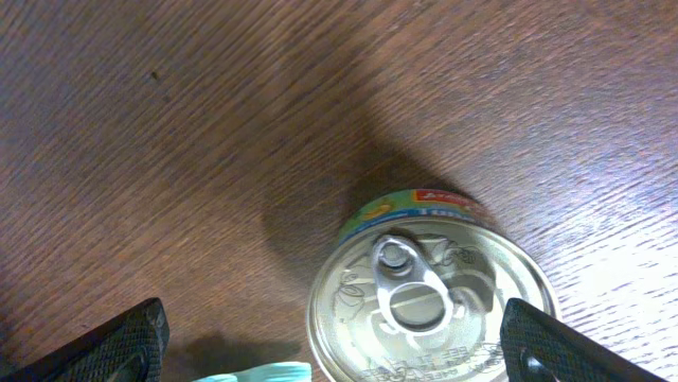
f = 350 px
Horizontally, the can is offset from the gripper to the right.
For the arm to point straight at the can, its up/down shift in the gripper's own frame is 0.9 centimeters up.
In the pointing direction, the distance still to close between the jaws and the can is 0.7 centimeters.
